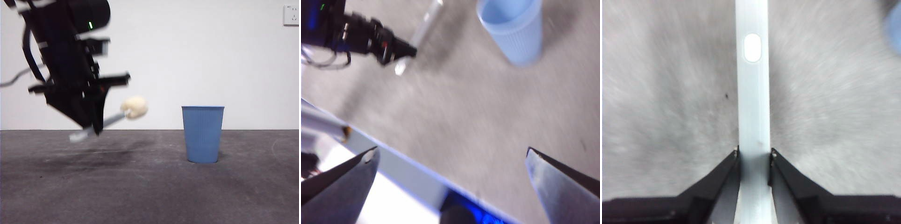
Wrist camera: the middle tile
1. If I want the fingers aimed exactly at the cup at pixel <514, 29>, how do I shift them without going forward? Tell me briefly.
Roughly 0.074 m right and 0.072 m up.
2. How far in front of the end effector tip, along its axis, is the cup at pixel <514, 29>? Tell me briefly.
0.162 m along the approach axis.
